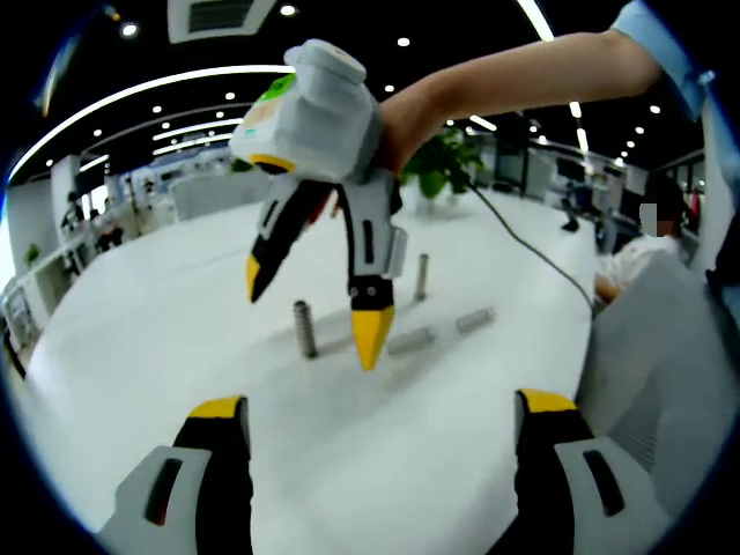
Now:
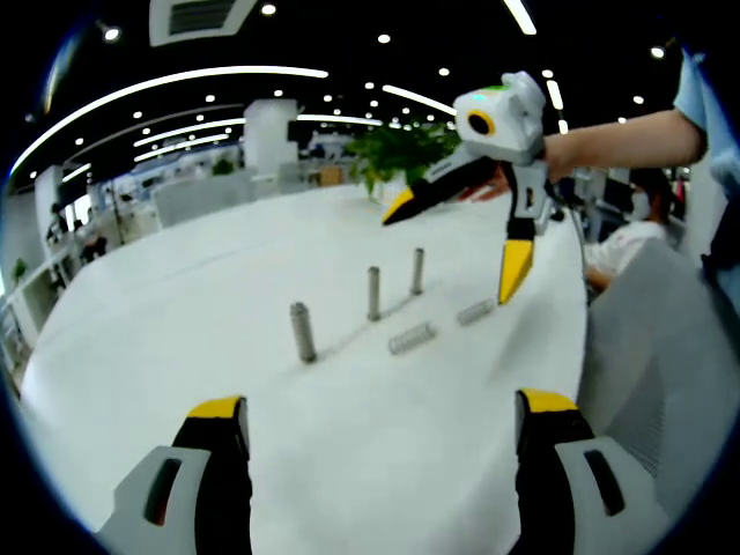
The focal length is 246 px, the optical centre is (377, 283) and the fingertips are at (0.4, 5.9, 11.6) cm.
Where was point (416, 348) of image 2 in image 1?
[415, 351]
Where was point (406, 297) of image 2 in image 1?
[410, 301]
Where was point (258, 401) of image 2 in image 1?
[259, 394]
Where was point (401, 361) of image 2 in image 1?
[400, 363]
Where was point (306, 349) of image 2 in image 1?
[308, 346]
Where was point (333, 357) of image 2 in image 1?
[334, 355]
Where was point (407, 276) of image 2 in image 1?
[412, 281]
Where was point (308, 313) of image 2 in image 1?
[310, 311]
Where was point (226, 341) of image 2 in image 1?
[232, 336]
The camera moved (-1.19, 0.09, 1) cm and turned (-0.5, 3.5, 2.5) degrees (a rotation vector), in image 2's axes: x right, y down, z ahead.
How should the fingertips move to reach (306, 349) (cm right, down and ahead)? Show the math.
In image 1: (308, 346)
Lens distortion: small
Without the rotation = (308, 346) rotated by (0.5, -3.5, -2.5) degrees = (295, 348)
Shift in x = 295 − 306 = -11 px
Pixels from centre = 295 − 377 = -82 px
Depth = (focal length × move right − pixels from centre × move ahead) / shift = (246 × (-1.19) − (-82) × 1) / (-11) = (-292.74 − (-82)) / (-11) = -210.74 / (-11) = 19.2 cm
Right of the camera ≈ -5.8 cm
Down from the camera ≈ 5.5 cm
Offset = (right, down, depth) − fingertips = (-5.8, 5.5, 19.2) − (0.4, 5.9, 11.6) = (-6.2, -0.4, 7.6) cm
Would the fingertips close on that exact spot? no
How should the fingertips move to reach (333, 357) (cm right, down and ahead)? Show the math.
In image 1: (334, 355)
Lens distortion: small
Without the rotation = (334, 355) rotated by (0.5, -3.5, -2.5) degrees = (322, 356)
Shift in x = 322 − 333 = -11 px
Pixels from centre = 322 − 377 = -55 px
Depth = (focal length × move right − pixels from centre × move ahead) / shift = (246 × (-1.19) − (-55) × 1) / (-11) = (-292.74 − (-55)) / (-11) = -237.74 / (-11) = 21.6 cm
Right of the camera ≈ -4.0 cm
Down from the camera ≈ 6.8 cm
Offset = (right, down, depth) − fingertips = (-4.0, 6.8, 21.6) − (0.4, 5.9, 11.6) = (-4.4, 0.9, 10.0) cm
Would the fingertips close on that exact spot? no
